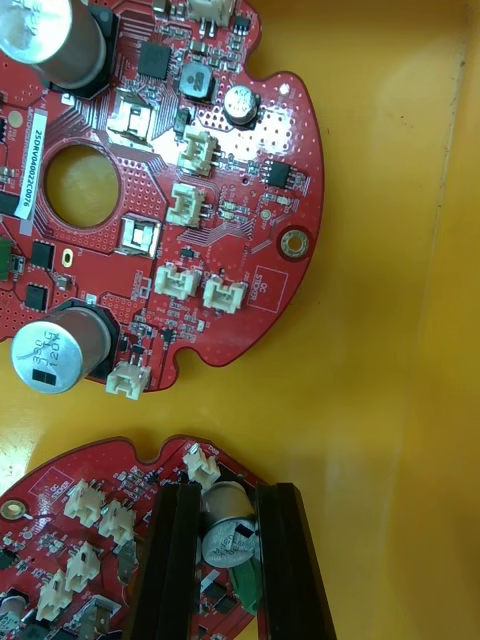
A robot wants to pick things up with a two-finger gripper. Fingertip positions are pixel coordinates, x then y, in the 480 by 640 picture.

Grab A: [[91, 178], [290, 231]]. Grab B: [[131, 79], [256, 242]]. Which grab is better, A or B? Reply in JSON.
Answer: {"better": "A", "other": "slips"}

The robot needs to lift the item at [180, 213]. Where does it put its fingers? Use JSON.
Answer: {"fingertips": [[129, 166], [259, 195]]}

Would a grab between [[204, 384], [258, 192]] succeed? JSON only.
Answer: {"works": true}

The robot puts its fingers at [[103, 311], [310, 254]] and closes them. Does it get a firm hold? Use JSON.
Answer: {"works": false, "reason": "blocked"}

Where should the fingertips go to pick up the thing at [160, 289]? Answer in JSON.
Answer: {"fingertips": [[134, 262], [268, 311]]}

